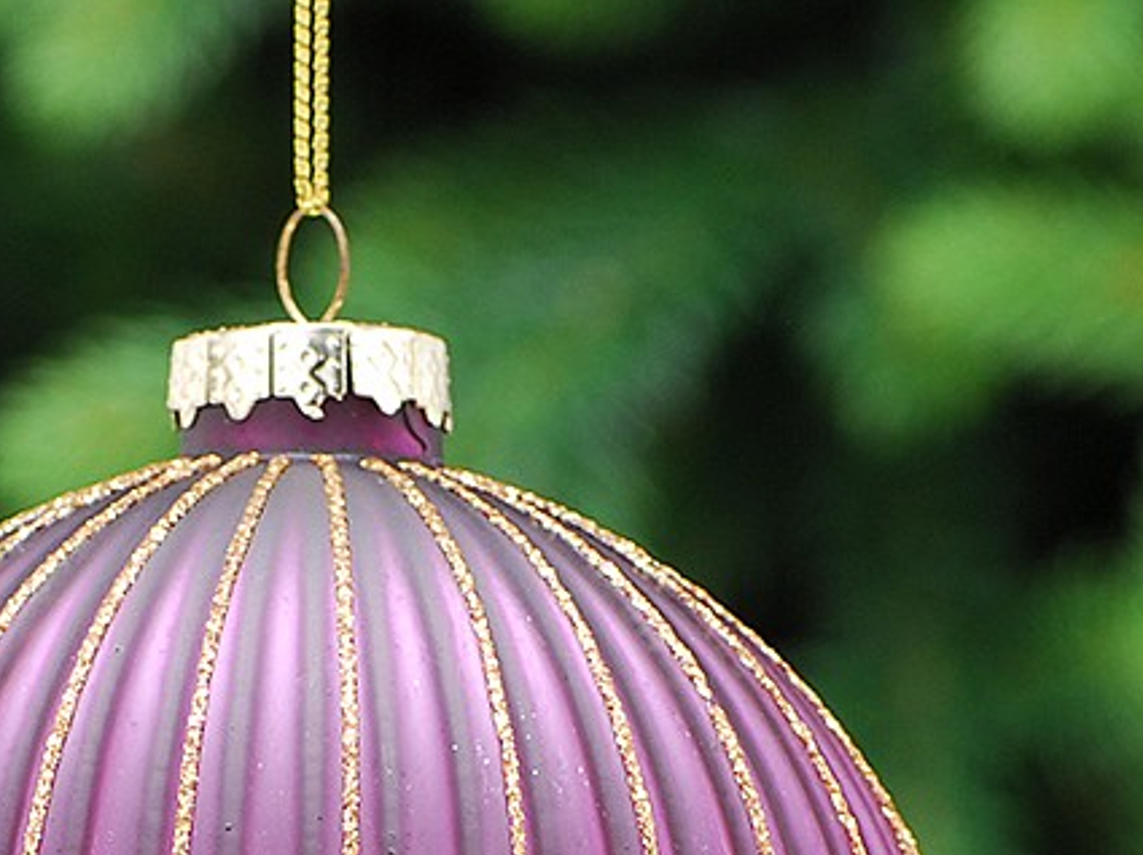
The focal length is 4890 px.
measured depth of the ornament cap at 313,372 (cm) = 30
